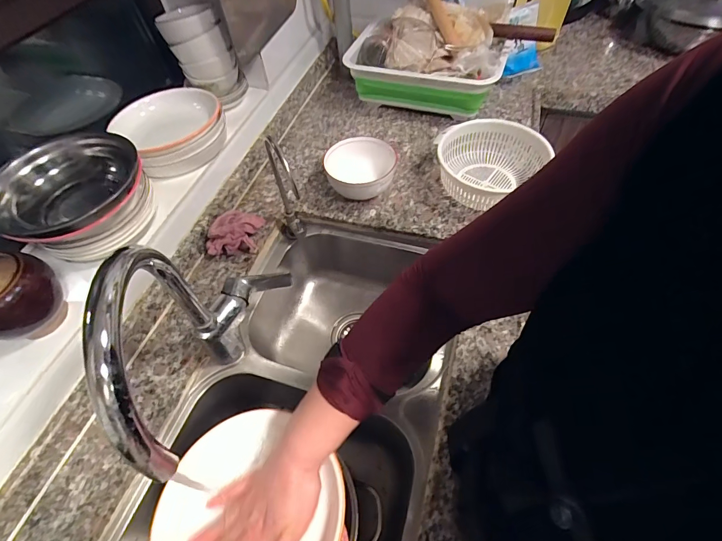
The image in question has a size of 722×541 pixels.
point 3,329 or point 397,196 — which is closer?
point 3,329

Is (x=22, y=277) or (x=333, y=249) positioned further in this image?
(x=333, y=249)

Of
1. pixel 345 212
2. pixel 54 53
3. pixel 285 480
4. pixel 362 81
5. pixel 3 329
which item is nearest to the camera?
pixel 285 480

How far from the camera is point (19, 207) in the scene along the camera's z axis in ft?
1.607

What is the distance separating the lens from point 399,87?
2.776 feet

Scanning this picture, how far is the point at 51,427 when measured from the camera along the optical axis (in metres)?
0.474

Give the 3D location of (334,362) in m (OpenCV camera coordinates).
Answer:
(-0.025, 0.088, 0.345)

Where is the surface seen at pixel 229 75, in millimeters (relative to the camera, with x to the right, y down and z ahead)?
(-269, -399, 735)

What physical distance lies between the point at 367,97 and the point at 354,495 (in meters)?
0.871

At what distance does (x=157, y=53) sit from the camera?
78.4 cm

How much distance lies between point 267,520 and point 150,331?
381 millimetres

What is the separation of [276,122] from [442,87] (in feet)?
1.272

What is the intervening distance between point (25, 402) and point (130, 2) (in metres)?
0.720

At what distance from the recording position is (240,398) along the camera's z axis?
637 millimetres

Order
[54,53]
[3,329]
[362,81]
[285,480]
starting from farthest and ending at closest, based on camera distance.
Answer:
[54,53] → [362,81] → [3,329] → [285,480]

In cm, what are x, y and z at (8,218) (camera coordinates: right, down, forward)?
(-45.9, -6.8, 46.8)

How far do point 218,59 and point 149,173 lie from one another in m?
0.266

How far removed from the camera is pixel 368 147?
0.755 meters

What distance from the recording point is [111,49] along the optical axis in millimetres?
762

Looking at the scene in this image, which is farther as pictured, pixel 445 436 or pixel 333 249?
pixel 333 249

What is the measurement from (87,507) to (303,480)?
330mm

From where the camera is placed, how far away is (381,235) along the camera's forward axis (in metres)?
0.716

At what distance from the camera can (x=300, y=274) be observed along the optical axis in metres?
0.797
